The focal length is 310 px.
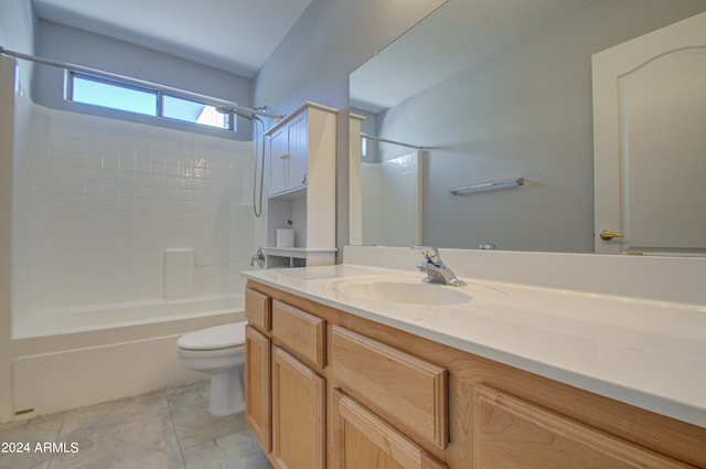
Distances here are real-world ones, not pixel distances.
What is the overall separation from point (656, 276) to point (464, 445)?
2.02ft

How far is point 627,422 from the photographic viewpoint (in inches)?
13.0

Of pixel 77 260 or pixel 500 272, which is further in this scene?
pixel 77 260

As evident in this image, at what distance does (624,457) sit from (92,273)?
3237 mm

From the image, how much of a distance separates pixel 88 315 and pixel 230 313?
1.09 meters

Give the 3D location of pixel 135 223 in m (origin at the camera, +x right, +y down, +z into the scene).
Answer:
(-1.90, -0.10, 2.67)

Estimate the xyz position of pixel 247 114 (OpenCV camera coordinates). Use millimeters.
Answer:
(-1055, -1204, 3061)

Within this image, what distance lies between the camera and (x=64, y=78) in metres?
2.46

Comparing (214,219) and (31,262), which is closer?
(31,262)

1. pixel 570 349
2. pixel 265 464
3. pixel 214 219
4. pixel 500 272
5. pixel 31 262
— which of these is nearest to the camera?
pixel 570 349

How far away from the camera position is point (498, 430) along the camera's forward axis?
1.43 feet

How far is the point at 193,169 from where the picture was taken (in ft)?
9.71

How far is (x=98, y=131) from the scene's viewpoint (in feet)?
8.33

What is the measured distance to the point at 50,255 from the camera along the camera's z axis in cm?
234

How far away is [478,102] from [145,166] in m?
2.81

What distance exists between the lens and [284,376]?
1070 mm

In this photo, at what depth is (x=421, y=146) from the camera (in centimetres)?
135

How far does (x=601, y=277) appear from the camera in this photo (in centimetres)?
79

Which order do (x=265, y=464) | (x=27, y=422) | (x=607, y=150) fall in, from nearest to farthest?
(x=607, y=150), (x=265, y=464), (x=27, y=422)

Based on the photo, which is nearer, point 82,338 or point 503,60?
point 503,60

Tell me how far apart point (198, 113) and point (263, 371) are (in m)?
2.82

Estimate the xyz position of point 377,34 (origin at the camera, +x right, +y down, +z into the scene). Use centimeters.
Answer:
(13, -104, 160)

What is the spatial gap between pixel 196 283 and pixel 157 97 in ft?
5.85
